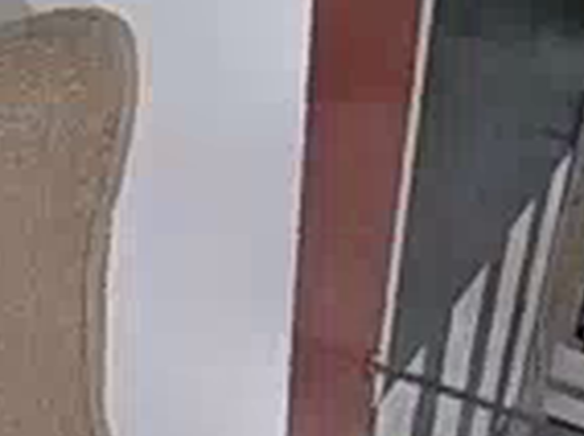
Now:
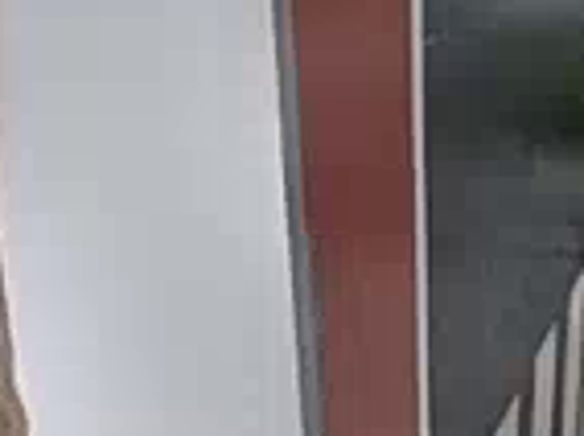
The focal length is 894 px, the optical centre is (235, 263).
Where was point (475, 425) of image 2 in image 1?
[443, 286]
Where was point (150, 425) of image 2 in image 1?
[144, 14]
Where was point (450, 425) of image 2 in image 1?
[419, 278]
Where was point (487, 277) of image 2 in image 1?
[477, 136]
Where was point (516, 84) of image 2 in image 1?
out of view
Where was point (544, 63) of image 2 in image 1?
out of view
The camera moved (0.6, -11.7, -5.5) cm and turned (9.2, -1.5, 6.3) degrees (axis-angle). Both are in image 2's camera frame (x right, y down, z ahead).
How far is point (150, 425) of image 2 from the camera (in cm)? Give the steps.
Match in image 1: (144, 14)
Lens distortion: small
Without the rotation = (144, 14) rotated by (-9.2, 1.5, -6.3) degrees = (152, 173)
Shift in y = 173 - 425 = -252 px
Pixels from centre = 173 - 263 = -90 px
Depth = (focal length * move down - pixels from centre * move ahead) / shift = (894 * (-11.7) - (-90) * (-5.5)) / (-252) = (-10459.8 - 495) / (-252) = -10954.8 / (-252) = 43.5 cm
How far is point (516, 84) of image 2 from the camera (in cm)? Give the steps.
Match in image 1: out of view, so can't triangulate
Depth by eye ≈ 420.9 cm
